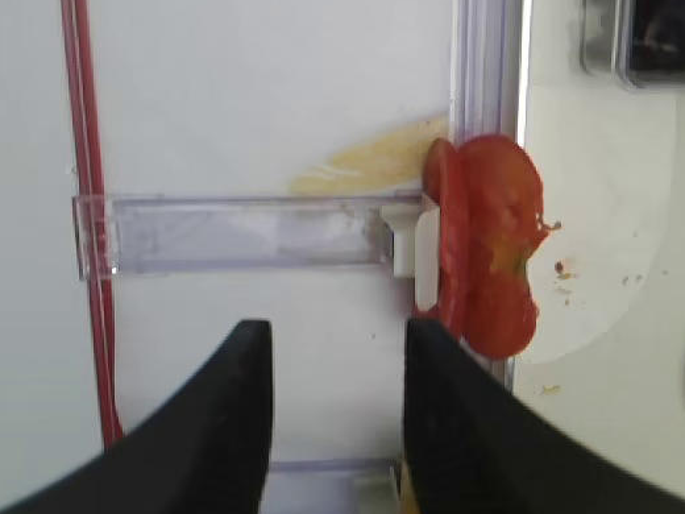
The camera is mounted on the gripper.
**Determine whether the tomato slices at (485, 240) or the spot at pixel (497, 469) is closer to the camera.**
Pretty sure it's the spot at pixel (497, 469).

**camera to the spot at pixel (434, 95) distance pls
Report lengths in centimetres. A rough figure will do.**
The camera is 28 centimetres from the spot at pixel (434, 95).

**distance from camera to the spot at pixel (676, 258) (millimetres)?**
About 300 millimetres.

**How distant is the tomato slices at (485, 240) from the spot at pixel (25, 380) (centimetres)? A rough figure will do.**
Approximately 22 centimetres.

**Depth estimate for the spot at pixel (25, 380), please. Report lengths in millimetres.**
It's 309 millimetres away.

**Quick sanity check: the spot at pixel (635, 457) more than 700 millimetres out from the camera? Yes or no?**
No

